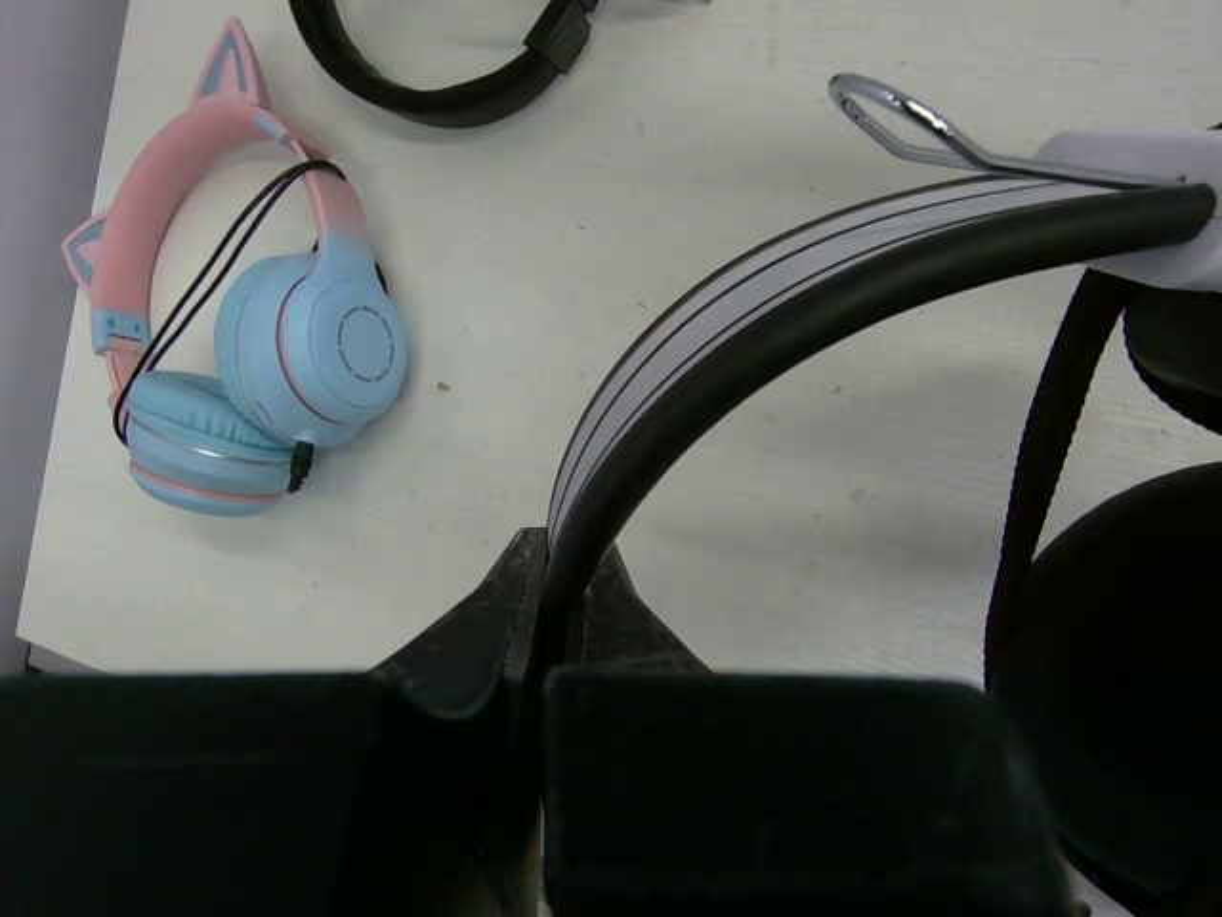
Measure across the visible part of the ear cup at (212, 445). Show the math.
Physical size ~ 6.9 cm
Edge pixels: (128, 430), (288, 459)
Size in the image = sqrt((288 - 128)**2 + (459 - 430)**2) = 163 px
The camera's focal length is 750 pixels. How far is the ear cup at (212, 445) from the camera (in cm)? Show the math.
Distance = focal length * physical size / size in the image = 750 * 6.9 / 163 = 31.7 cm
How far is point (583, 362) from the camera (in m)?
0.351
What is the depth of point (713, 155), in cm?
33.4
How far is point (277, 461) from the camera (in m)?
0.338
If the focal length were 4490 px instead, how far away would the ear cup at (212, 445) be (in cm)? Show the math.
Distance = focal length * physical size / size in the image = 4490 * 6.9 / 163 = 190.1 cm
